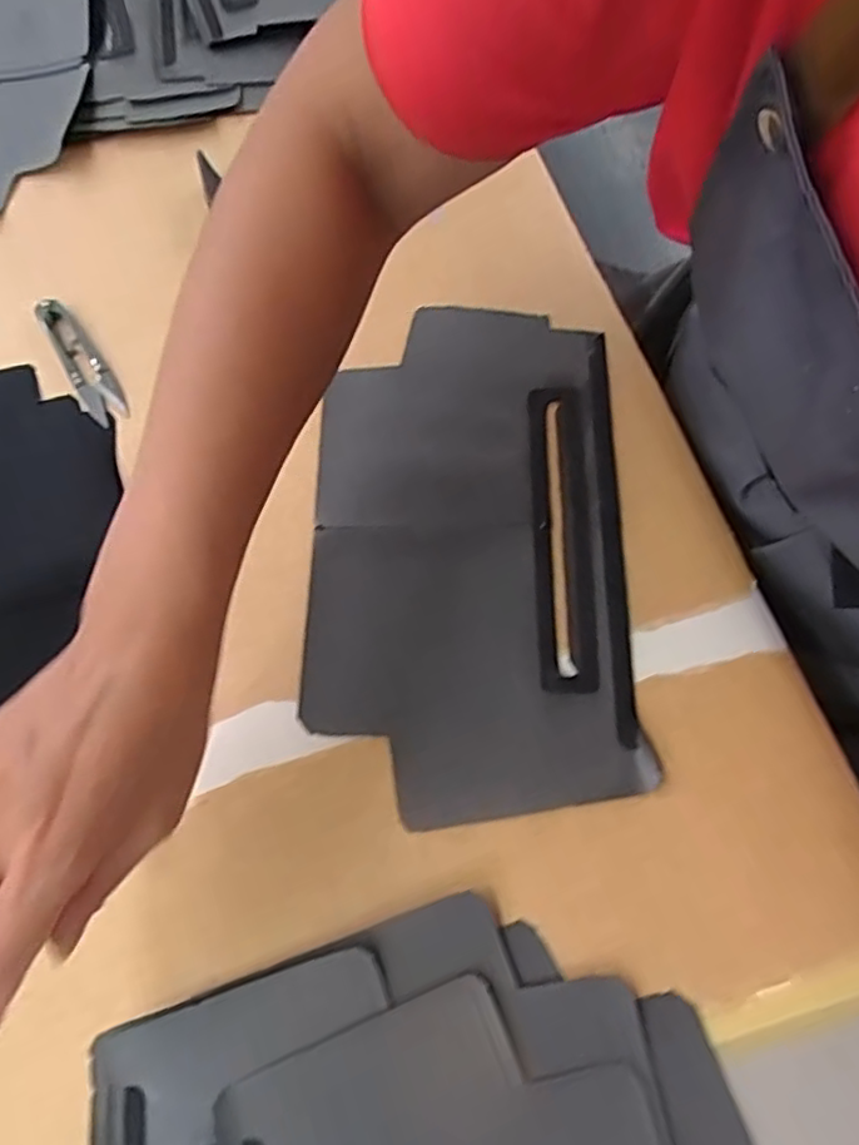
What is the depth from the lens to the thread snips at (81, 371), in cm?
44.6
